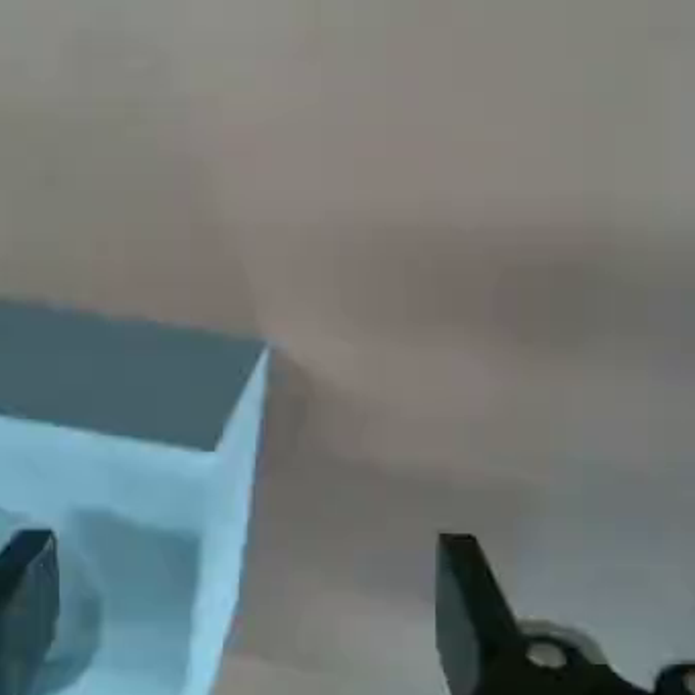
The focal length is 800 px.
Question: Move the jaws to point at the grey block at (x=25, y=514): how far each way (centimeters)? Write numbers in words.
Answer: left by five centimetres, then up by zero centimetres

